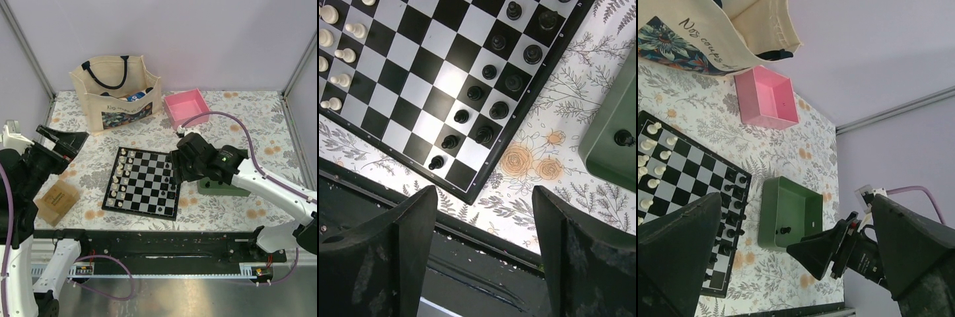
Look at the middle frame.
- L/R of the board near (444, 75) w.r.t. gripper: left
